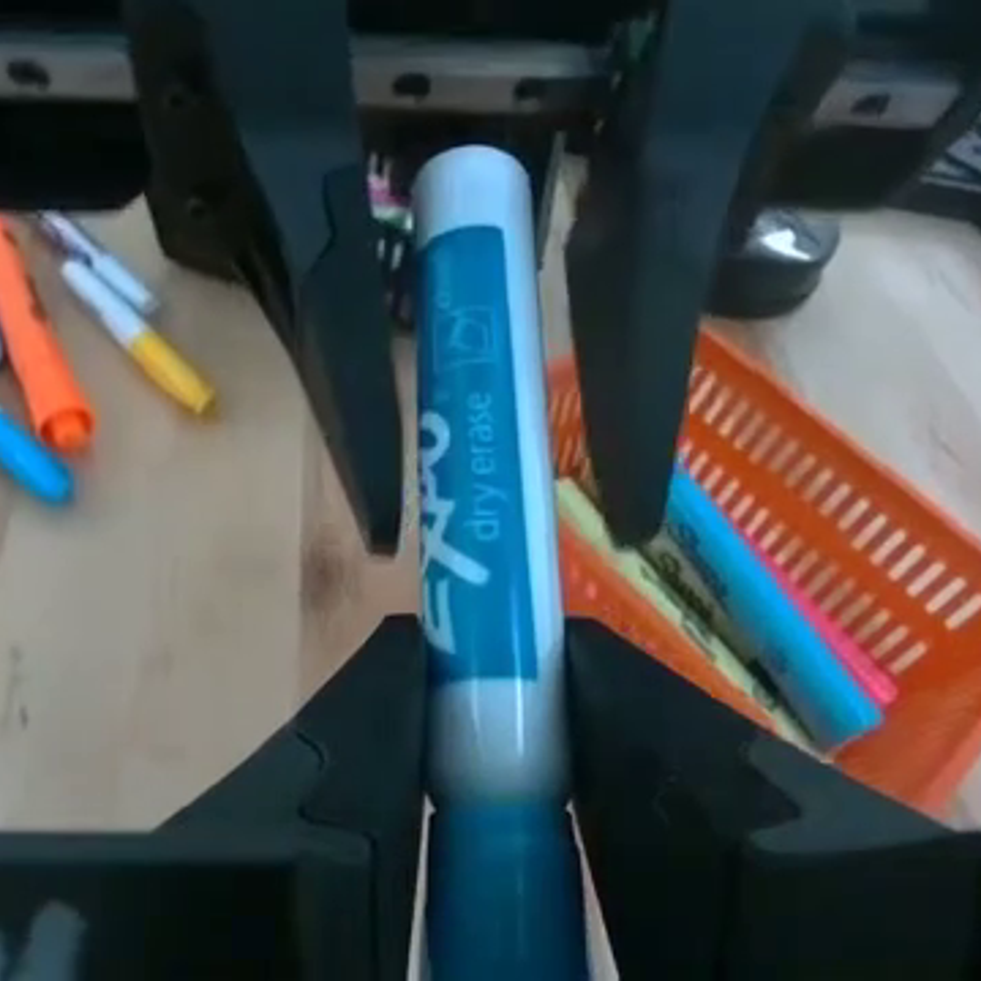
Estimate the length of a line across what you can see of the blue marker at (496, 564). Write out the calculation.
Real size ≈ 1.5 cm
Opposite edges: (424, 570), (557, 560)
Apparent size = sqrt((557 - 424)^2 + (570 - 560)^2) = 133 px
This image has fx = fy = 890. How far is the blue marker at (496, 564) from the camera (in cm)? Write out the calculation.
Depth = focal length * real size / apparent size = 890 * 1.5 / 133 = 10.0 cm
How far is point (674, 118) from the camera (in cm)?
12.0
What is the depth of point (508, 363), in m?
0.110
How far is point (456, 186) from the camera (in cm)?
12.3
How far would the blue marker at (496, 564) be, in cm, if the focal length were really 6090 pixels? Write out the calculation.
Depth = focal length * real size / apparent size = 6090 * 1.5 / 133 = 68.7 cm
